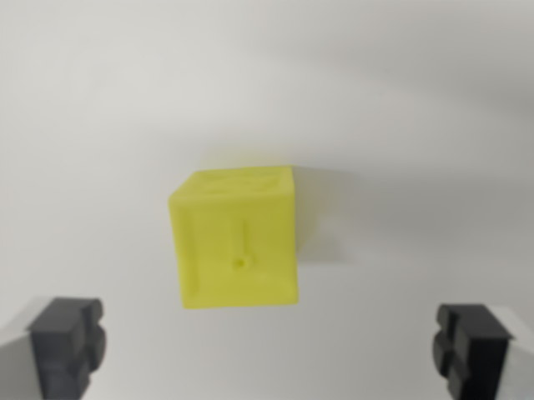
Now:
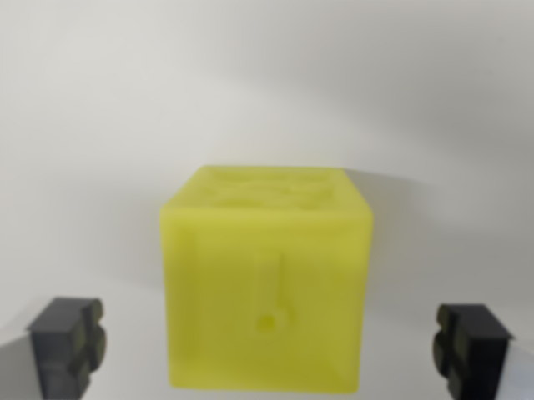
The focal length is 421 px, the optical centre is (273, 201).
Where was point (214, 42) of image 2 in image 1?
[196, 89]
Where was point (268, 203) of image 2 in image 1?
[234, 191]
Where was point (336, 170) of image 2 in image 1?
[286, 167]
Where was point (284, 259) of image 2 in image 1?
[245, 223]
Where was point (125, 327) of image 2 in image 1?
[153, 288]
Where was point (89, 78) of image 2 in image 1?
[117, 120]
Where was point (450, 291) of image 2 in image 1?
[375, 245]
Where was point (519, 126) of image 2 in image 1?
[406, 127]
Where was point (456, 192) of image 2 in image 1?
[370, 175]
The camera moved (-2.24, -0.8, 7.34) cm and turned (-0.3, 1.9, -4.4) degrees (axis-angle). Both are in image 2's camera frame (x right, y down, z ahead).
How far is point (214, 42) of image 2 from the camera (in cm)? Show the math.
In image 1: (196, 89)
Lens distortion: small
With the camera's turn undone = (196, 89) rotated by (0.3, -1.9, 4.4) degrees = (190, 80)
Shift in y = 80 - 42 = 38 px
Pixels from centre = 80 - 201 = -121 px
Depth = (focal length · move down - pixels from centre · move ahead) / shift = (421 · (-0.8) - (-121) · 7.34) / 38 = (-336.8 - (-888.14)) / 38 = 551.34 / 38 = 14.5 cm
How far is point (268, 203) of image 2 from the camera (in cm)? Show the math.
In image 1: (234, 191)
Lens distortion: small
With the camera's turn undone = (234, 191) rotated by (0.3, -1.9, 4.4) degrees = (221, 185)
Shift in x = 221 - 268 = -47 px
Pixels from centre = 221 - 273 = -52 px
Depth = (focal length · move right - pixels from centre · move ahead) / shift = (421 · (-2.24) - (-52) · 7.34) / (-47) = (-943.04 - (-381.68)) / (-47) = -561.36 / (-47) = 11.9 cm
